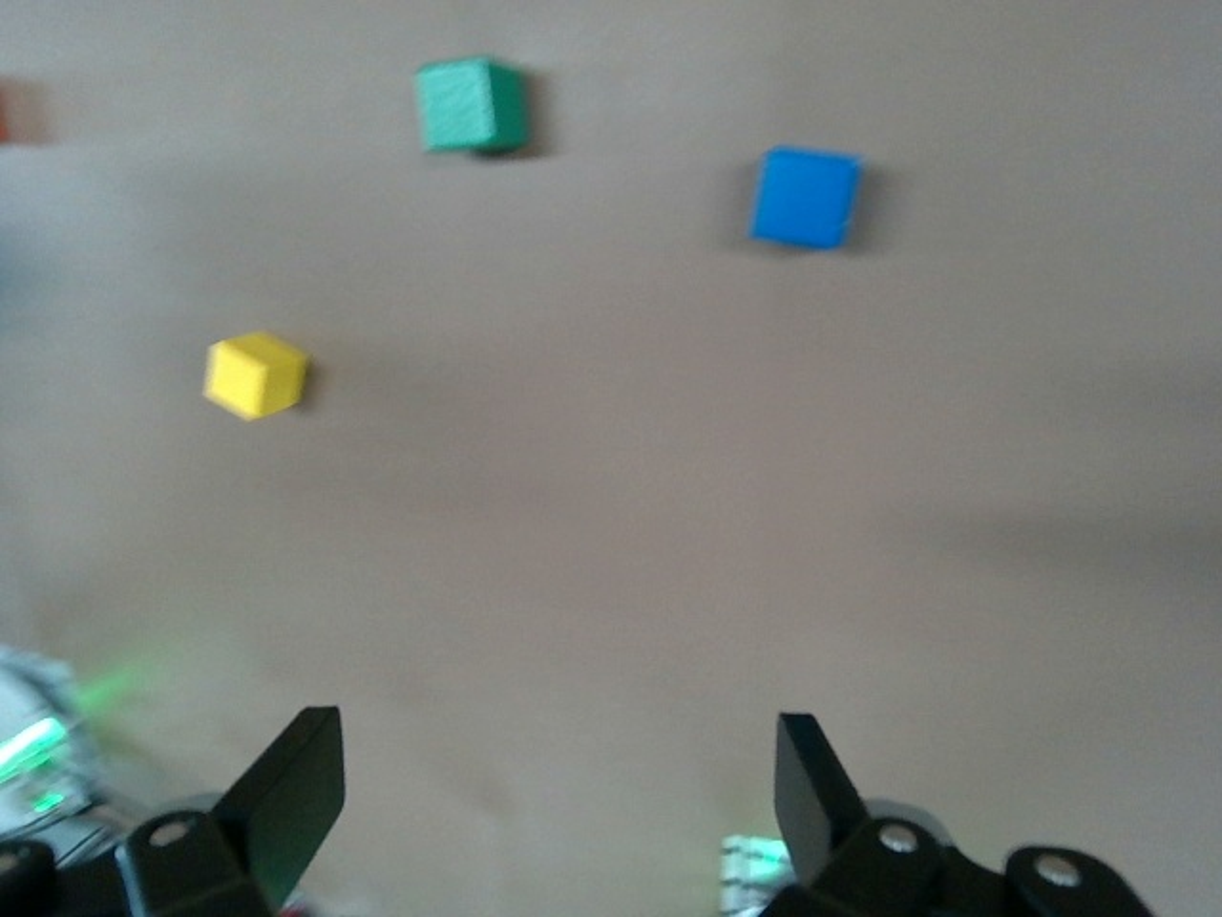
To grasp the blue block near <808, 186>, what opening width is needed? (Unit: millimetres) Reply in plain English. That'd be about 50 millimeters.
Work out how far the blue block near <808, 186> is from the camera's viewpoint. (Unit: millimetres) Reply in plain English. 406 millimeters, roughly.
